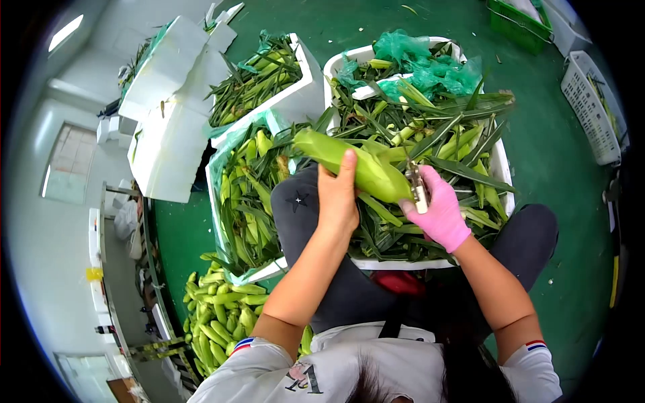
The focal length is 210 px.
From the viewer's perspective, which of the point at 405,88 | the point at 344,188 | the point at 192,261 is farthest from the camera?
the point at 192,261

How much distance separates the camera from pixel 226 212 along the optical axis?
67.7 centimetres

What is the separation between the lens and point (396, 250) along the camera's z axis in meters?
0.502

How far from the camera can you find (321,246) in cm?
30.8

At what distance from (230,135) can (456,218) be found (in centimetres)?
84.8

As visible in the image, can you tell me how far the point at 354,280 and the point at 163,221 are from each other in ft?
7.118

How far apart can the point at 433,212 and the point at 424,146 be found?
222 mm

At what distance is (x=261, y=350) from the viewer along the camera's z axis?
0.215 m

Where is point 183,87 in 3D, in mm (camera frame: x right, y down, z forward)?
(-783, -638, 871)

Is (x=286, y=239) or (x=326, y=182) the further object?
(x=286, y=239)

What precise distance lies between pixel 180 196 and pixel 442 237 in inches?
55.65

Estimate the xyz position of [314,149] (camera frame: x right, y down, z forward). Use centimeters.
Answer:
(-0.7, -7.3, 30.5)

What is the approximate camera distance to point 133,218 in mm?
1766

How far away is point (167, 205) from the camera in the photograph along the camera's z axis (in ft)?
5.543

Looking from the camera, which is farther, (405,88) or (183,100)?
(183,100)

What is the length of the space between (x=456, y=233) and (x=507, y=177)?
27.0 cm

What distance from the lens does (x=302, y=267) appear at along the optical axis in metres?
0.324

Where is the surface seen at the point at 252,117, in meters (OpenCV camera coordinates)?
(-0.274, -0.332, 0.770)

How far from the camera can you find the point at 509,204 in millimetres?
327

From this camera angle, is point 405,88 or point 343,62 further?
point 343,62

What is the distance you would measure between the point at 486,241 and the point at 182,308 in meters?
2.256

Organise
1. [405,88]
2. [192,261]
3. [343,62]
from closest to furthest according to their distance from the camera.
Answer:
[405,88]
[343,62]
[192,261]

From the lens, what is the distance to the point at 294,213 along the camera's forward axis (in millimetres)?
448
